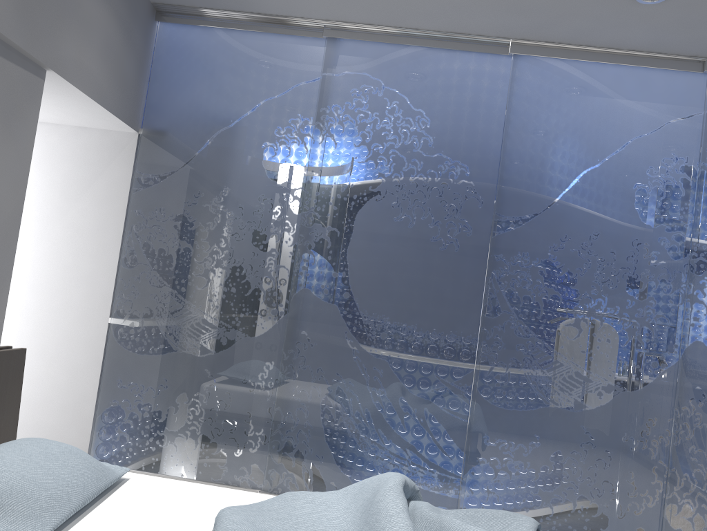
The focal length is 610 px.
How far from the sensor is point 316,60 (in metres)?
3.57

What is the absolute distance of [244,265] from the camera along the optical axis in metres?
3.51

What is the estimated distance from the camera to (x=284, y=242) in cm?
350

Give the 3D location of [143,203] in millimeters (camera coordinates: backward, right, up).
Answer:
(-3580, -1225, 361)

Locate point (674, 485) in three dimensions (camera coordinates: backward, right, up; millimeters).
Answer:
(-3196, 1674, -1144)

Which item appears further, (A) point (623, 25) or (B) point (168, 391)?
(B) point (168, 391)

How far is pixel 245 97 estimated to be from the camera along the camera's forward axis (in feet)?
11.8

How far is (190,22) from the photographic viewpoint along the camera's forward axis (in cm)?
363

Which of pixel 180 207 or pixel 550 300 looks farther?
pixel 180 207

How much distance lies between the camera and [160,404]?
349cm

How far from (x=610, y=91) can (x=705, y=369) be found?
5.18 ft

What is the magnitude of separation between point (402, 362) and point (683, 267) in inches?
62.7

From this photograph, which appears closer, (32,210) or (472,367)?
(472,367)

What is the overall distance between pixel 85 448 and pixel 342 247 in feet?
6.16

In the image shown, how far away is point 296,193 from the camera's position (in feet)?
11.5

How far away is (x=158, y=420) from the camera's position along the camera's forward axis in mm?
3483

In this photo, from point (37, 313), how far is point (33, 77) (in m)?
1.56

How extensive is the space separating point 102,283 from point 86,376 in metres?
0.54

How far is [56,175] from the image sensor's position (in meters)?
3.65

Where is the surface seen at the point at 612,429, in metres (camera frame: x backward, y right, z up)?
(-3.26, 1.38, -0.87)

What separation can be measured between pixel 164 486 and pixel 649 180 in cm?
285
